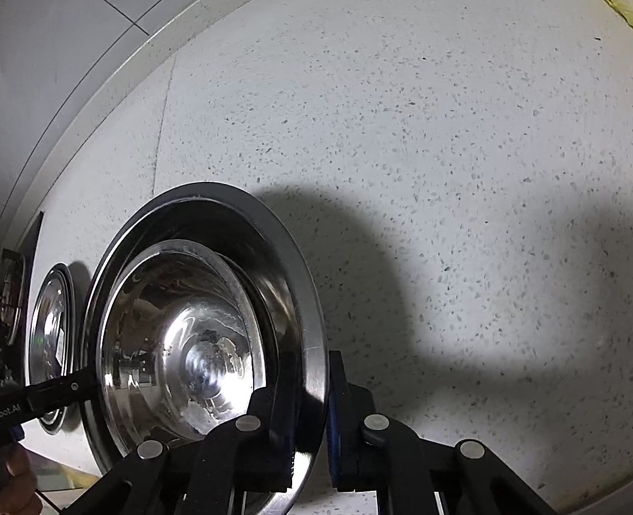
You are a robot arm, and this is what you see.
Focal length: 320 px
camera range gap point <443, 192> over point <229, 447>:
82 mm.
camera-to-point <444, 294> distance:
129 mm.
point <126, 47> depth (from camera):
345 mm.
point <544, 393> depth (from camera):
97 mm.
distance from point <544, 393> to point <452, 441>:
45 mm.
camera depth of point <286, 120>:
205 mm.
